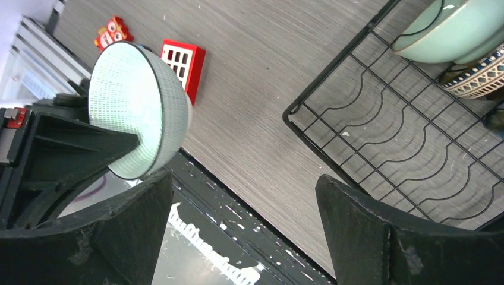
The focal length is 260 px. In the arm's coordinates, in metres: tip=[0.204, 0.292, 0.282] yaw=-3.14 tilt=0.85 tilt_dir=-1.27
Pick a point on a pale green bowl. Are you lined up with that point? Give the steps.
Pale green bowl: pixel (451, 29)
Spot straight below the gripper: (300, 146)
Error right in the image ≈ 0.149 m
Error up in the image ≈ 0.118 m
Image right, in the arm's axes = (cos(yaw), sin(yaw)) = (cos(-3.14), sin(-3.14)) = (-1.000, -0.002)
Image up, in the arm's axes = (-sin(yaw), cos(yaw)) = (0.002, -1.000)
Move = error right · image right + error up · image up = 0.149 · (-1.000, -0.002) + 0.118 · (0.002, -1.000) = (-0.149, -0.118) m
Goal = tip + move = (0.204, 0.292) + (-0.149, -0.118) = (0.055, 0.174) m
Distance to move = √((-0.149)² + (-0.118)²) = 0.190 m
Lined up (within 0.02 m)? 0.190 ≥ 0.02, so no
